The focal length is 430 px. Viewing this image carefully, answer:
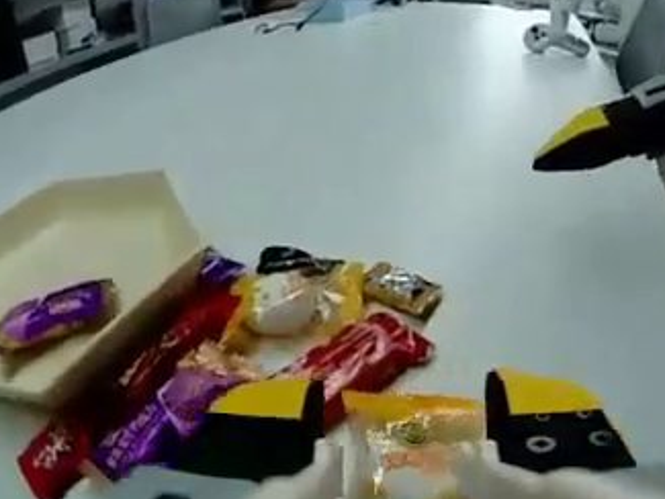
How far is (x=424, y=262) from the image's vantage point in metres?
0.241

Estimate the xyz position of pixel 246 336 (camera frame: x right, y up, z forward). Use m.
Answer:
(-0.041, -0.041, 0.197)

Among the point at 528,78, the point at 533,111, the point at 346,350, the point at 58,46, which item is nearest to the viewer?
the point at 346,350

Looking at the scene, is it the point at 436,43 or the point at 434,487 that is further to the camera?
the point at 436,43

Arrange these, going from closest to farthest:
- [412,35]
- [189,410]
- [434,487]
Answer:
[434,487]
[189,410]
[412,35]

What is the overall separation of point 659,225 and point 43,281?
1.378ft

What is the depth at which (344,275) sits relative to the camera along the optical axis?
216 mm

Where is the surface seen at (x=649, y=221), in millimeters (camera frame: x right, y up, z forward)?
(216, 12, 239)

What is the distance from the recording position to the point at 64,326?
193 mm

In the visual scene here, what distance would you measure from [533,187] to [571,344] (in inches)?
6.01

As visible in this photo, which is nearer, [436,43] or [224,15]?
[436,43]

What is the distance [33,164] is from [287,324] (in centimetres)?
45.5

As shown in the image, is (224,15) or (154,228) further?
(224,15)

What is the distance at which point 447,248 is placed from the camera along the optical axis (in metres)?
0.249

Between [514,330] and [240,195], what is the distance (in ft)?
0.728

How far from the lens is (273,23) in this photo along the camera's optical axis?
46.09 inches

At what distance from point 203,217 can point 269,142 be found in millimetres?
136

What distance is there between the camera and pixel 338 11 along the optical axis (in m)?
1.091

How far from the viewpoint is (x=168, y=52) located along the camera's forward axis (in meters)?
0.993

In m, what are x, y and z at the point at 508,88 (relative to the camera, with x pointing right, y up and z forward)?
(0.224, 0.204, 0.492)

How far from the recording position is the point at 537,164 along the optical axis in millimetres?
207

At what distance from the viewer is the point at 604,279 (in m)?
0.206

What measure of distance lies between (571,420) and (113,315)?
22.0 centimetres
